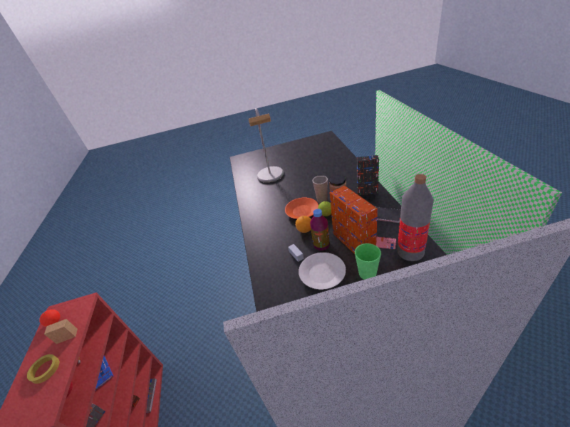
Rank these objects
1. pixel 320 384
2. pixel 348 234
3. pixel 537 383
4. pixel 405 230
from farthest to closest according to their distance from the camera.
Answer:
pixel 537 383, pixel 348 234, pixel 405 230, pixel 320 384

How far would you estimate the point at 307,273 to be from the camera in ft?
3.42

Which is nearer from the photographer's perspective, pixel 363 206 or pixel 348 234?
pixel 363 206

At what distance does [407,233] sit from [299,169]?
78.0 centimetres

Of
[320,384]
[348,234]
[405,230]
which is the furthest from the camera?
[348,234]

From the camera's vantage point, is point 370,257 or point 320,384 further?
point 370,257

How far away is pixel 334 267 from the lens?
1.05 m

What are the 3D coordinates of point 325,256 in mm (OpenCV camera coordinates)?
(147, 155, 1079)

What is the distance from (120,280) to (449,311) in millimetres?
2597

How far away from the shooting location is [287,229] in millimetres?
1249

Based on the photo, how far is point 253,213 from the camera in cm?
137.2

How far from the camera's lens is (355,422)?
92.2cm

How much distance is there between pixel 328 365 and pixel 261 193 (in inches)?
37.91

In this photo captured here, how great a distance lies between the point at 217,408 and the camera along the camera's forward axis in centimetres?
163.7

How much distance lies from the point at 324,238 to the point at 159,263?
1987 mm

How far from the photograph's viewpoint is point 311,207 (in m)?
1.33

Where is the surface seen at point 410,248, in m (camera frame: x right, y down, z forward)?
(0.410, 0.113, 0.984)

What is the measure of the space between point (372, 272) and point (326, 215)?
1.181 feet

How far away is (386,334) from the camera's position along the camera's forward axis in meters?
0.63

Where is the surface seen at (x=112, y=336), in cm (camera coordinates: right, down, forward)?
(-90.1, 64.1, 156.6)

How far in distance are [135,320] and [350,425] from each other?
1.80m

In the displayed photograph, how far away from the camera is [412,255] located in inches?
39.38

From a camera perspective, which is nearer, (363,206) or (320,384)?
(320,384)
